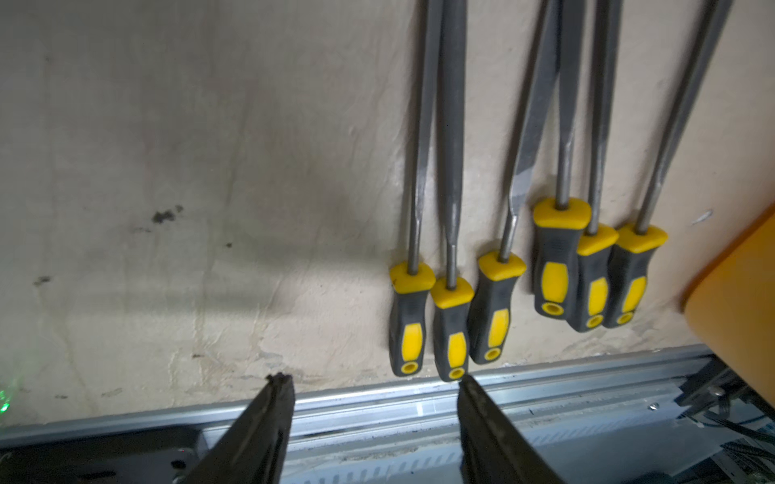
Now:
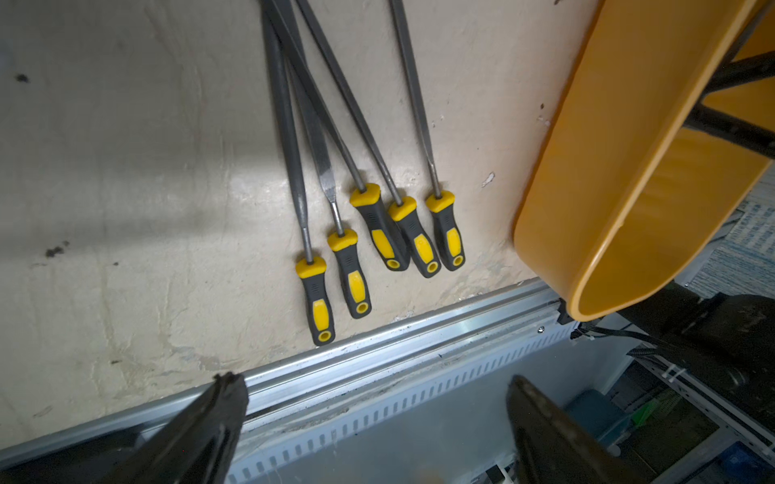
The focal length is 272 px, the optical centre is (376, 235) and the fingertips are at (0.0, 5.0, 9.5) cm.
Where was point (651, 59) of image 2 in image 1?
out of view
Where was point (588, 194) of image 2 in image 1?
out of view
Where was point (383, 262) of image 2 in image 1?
[534, 302]
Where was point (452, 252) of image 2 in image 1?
[625, 306]
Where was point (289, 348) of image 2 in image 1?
[379, 375]
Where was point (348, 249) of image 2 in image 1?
[509, 281]
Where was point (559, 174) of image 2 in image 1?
out of view
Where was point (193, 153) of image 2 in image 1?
[366, 111]
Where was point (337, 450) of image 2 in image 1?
[387, 482]
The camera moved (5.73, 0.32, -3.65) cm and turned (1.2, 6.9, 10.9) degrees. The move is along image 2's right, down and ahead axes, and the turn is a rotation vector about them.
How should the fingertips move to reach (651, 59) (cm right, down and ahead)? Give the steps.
Same point in image 1: out of view, so can't triangulate
Estimated depth ≈ 12.4 cm
Right of the camera ≈ 12.6 cm
Down from the camera ≈ -7.5 cm
From the fingertips = (right, down, depth) − fingertips = (12.6, -7.5, 12.4) − (0.0, 5.0, 9.5) = (12.6, -12.5, 2.9) cm
Between the fingers? no
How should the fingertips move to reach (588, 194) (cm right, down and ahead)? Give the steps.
Same point in image 1: out of view, so can't triangulate
Estimated depth ≈ 15.3 cm
Right of the camera = (x − centre x) × depth / focal length = (588 − 376) × 15.3 / 272 = 11.9 cm
Down from the camera = (y − centre y) × depth / focal length = (194 − 235) × 15.3 / 272 = -2.3 cm
From the fingertips = (right, down, depth) − fingertips = (11.9, -2.3, 15.3) − (0.0, 5.0, 9.5) = (11.9, -7.3, 5.8) cm
Between the fingers? no
